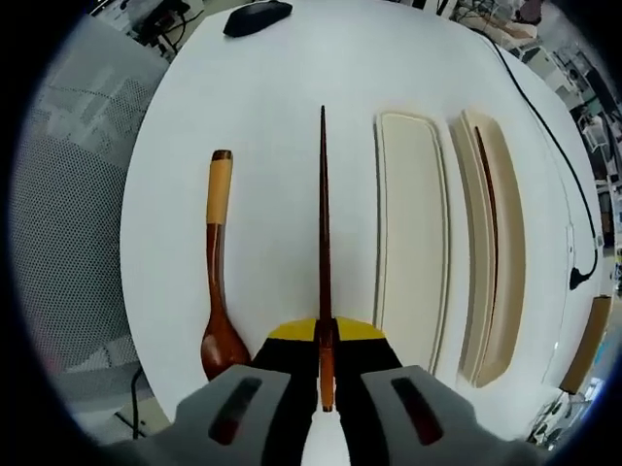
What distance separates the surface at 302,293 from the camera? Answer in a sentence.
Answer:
The surface at 302,293 lies at roughly 127 millimeters from the camera.
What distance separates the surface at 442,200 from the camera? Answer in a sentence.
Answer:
The surface at 442,200 lies at roughly 136 millimeters from the camera.
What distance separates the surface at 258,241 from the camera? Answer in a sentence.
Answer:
The surface at 258,241 lies at roughly 131 millimeters from the camera.
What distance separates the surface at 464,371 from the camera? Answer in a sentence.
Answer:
The surface at 464,371 lies at roughly 113 millimeters from the camera.
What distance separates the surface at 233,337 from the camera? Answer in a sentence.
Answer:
The surface at 233,337 lies at roughly 114 millimeters from the camera.
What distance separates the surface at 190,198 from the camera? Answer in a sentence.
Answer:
The surface at 190,198 lies at roughly 134 millimeters from the camera.
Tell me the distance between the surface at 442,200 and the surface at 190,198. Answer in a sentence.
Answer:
The distance from the surface at 442,200 to the surface at 190,198 is 195 millimeters.
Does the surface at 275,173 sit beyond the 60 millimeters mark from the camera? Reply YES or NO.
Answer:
YES
